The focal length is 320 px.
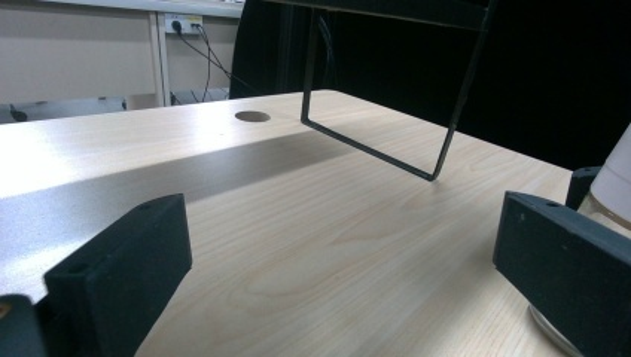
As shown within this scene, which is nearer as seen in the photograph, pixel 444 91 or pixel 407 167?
pixel 407 167

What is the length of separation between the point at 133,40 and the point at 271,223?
145.5 cm

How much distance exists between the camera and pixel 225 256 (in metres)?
0.215

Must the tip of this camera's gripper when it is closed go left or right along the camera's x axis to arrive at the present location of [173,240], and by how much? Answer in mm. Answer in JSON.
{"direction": "left", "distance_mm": 46}

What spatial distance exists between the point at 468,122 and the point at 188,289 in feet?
3.341

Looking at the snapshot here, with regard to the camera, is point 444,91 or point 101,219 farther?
point 444,91

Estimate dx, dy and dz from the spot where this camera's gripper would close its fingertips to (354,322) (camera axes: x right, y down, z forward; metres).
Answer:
(0.012, 0.074, 0.067)

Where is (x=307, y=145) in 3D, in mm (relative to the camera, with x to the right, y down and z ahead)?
(-8, -42, 412)

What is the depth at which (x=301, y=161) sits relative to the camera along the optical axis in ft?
1.200

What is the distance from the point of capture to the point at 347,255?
23.0cm

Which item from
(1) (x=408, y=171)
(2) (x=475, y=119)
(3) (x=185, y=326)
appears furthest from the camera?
(2) (x=475, y=119)

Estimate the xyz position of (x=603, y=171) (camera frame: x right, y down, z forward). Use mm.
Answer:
(148, -3, 164)

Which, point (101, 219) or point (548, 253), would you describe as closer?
point (548, 253)

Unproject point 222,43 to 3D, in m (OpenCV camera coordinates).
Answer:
(-0.457, -0.671, 1.608)

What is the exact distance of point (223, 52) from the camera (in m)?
1.630

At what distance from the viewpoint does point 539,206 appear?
0.078 meters

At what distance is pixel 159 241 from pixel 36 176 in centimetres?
29.4

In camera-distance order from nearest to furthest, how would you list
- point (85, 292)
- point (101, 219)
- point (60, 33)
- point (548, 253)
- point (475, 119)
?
1. point (85, 292)
2. point (548, 253)
3. point (101, 219)
4. point (475, 119)
5. point (60, 33)

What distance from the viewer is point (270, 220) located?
10.12 inches

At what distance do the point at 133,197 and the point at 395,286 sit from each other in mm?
218

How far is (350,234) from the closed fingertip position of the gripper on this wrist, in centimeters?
14.6

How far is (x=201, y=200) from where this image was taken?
27.3cm

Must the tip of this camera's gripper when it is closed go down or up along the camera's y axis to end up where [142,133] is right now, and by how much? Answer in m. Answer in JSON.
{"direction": "up", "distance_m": 0.061}

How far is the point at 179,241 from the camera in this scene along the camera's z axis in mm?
85

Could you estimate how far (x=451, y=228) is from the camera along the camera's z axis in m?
0.276

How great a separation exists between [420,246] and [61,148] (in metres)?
0.367

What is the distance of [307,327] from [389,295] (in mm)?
58
